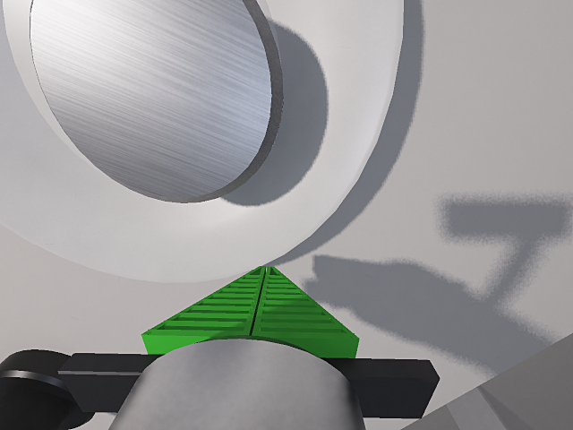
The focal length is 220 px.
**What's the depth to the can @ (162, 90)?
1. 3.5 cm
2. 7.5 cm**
2

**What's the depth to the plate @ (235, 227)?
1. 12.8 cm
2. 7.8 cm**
1

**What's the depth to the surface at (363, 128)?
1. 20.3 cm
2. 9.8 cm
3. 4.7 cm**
2

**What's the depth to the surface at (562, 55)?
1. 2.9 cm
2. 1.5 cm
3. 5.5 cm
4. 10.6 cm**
4

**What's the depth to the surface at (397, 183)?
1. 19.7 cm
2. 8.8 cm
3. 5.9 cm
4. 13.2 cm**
4

